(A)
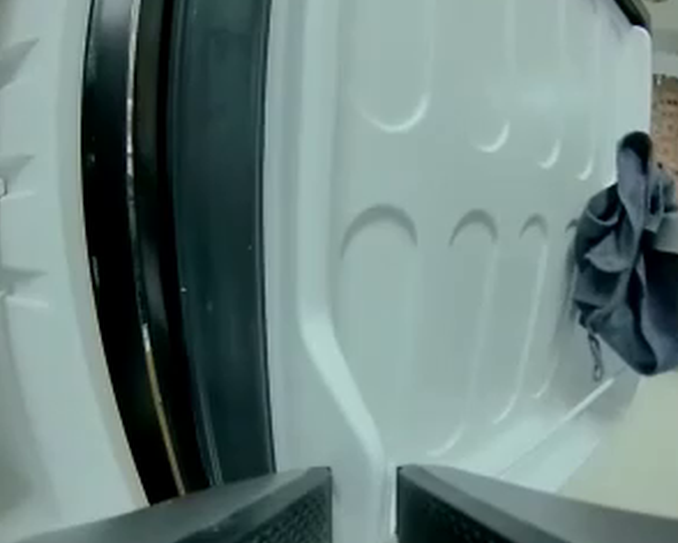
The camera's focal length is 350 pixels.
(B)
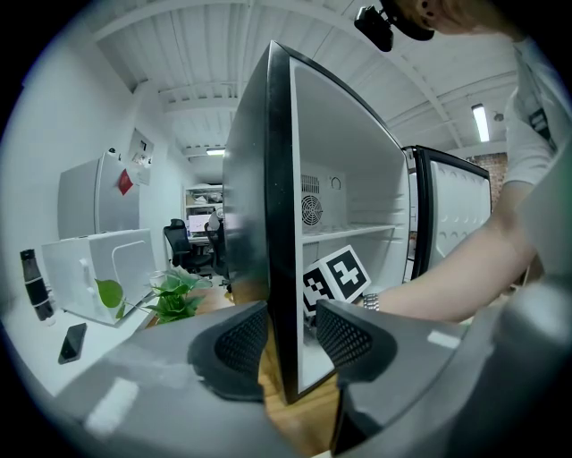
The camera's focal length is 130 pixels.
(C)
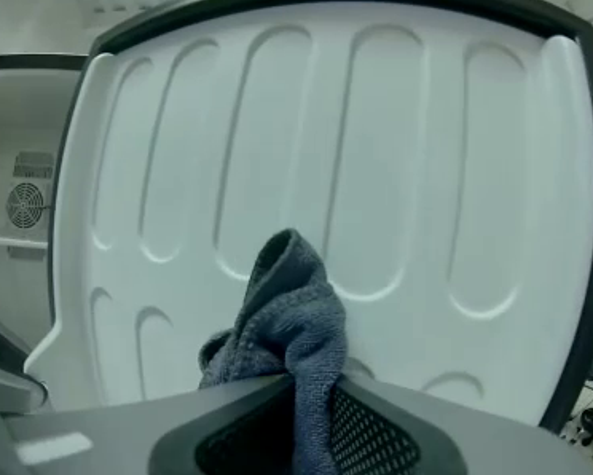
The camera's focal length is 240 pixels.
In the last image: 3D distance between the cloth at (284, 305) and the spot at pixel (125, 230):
12.8cm.
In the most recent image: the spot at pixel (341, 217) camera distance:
11.2cm.
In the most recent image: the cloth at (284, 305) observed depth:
10.5cm.
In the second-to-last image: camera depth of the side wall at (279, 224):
9.2cm.
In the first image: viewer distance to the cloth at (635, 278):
20.2cm.
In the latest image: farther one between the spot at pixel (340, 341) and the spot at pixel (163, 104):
The spot at pixel (163, 104).
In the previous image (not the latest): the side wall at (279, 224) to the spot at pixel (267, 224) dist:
1.4cm.
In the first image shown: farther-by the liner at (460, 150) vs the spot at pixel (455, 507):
7.9cm.
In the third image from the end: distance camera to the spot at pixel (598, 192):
22.5cm.
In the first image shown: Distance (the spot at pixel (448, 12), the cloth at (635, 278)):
21.5cm.
